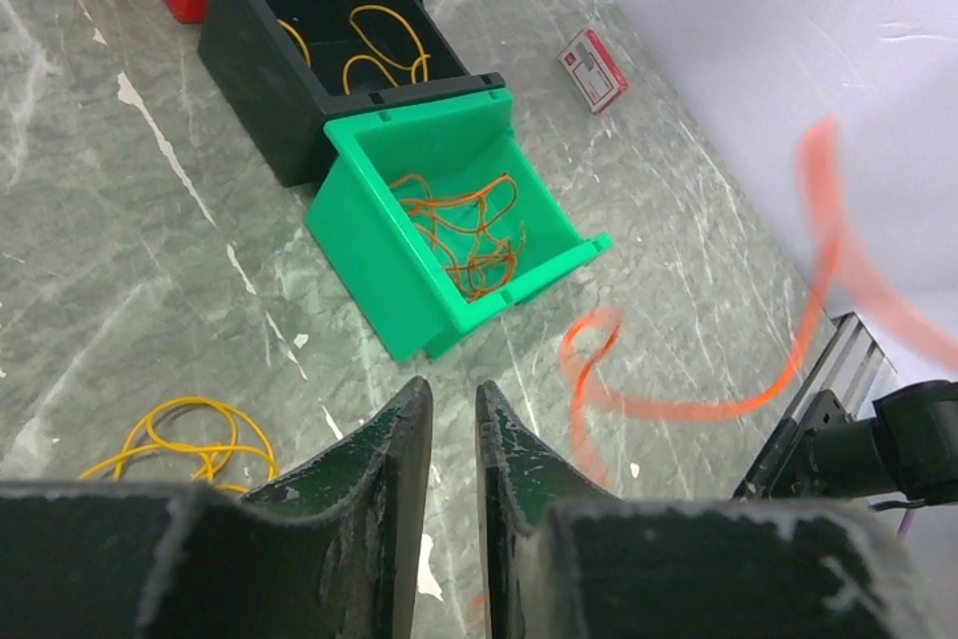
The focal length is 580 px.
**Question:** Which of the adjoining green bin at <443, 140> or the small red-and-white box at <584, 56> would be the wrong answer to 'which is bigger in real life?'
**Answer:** The small red-and-white box

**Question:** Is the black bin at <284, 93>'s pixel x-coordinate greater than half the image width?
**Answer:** No

